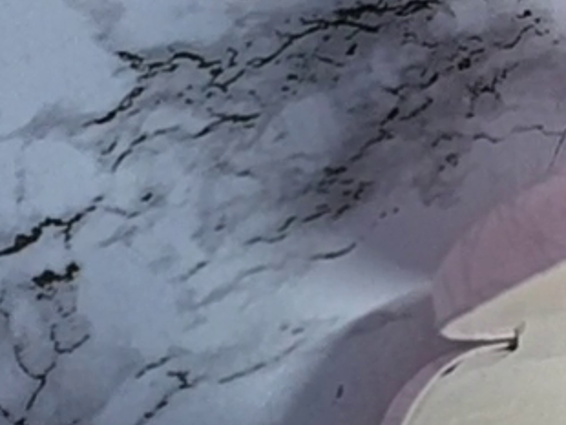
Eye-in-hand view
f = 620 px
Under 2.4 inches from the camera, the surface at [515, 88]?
No.
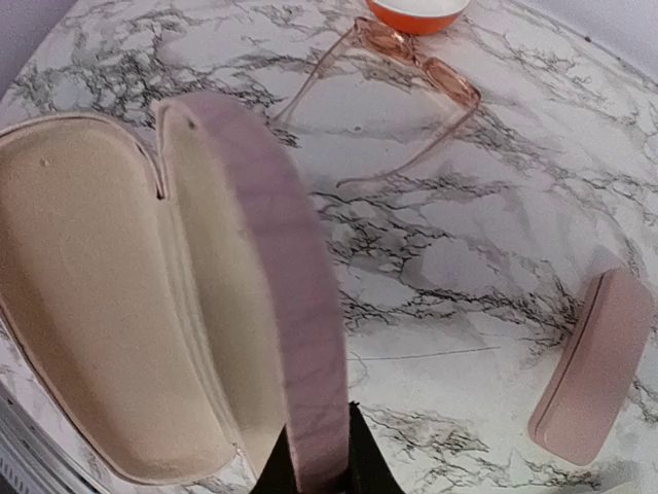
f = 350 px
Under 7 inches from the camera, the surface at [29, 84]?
No.
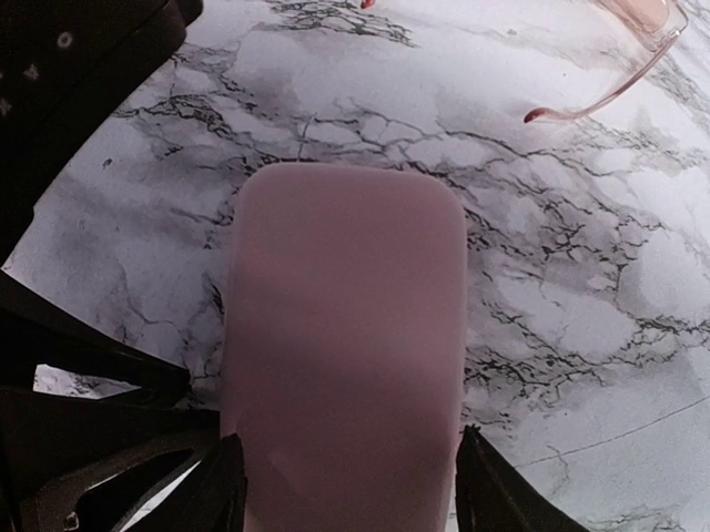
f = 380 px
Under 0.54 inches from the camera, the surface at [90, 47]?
No.
